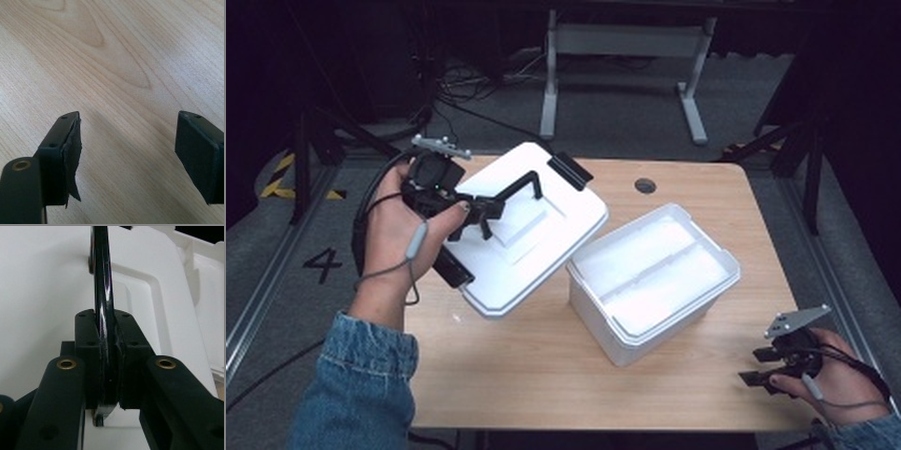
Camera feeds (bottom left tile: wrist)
Pick the farther one: pixel x=147, y=373 or the thin black handle at pixel x=102, y=288. Reply in plain English. Between pixel x=147, y=373 and the thin black handle at pixel x=102, y=288, the object deeper in the scene is the thin black handle at pixel x=102, y=288.
Which has more distance from the camera: pixel x=179, y=383 or pixel x=28, y=432? Reply in plain English. As for pixel x=28, y=432 and pixel x=179, y=383, the farther away is pixel x=179, y=383.
Tell me if pixel x=81, y=383 is beyond 6 inches from the camera. Answer yes or no. No.
